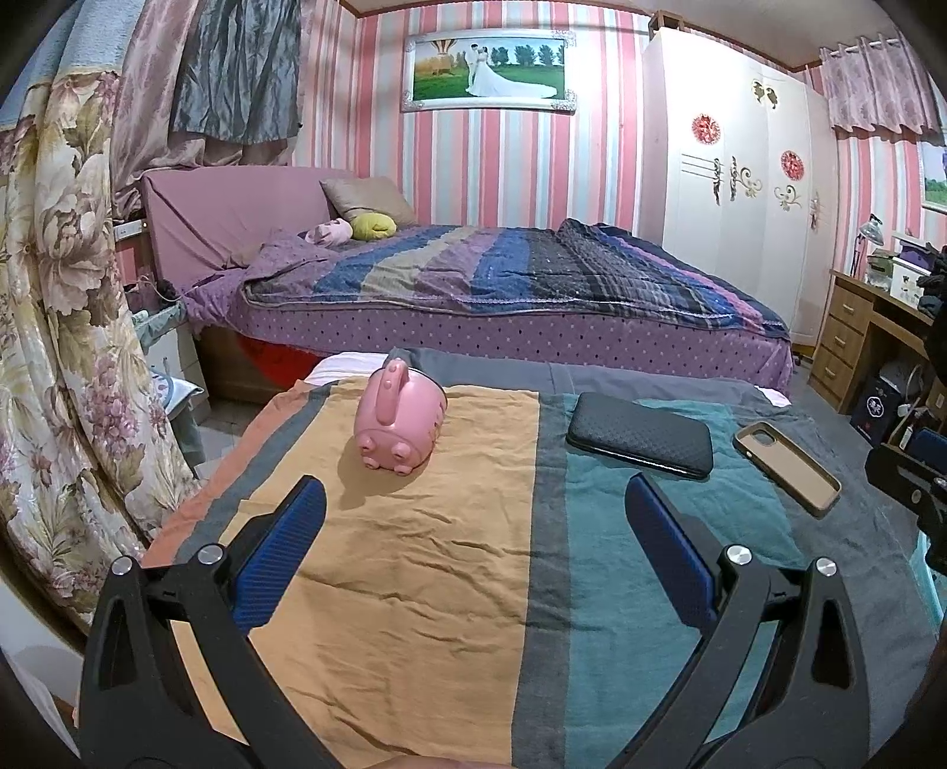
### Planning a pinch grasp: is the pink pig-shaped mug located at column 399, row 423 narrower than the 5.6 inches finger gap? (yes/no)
yes

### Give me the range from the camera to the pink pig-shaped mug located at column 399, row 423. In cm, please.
Its depth is about 28.1 centimetres.

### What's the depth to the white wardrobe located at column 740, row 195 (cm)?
Approximately 165.4 centimetres.

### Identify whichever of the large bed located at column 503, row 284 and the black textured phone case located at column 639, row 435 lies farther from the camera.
The large bed is the more distant one.

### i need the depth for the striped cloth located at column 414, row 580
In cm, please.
About 20.9 centimetres from the camera.

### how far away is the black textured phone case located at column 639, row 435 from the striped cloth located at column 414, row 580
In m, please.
Just about 0.243 metres.

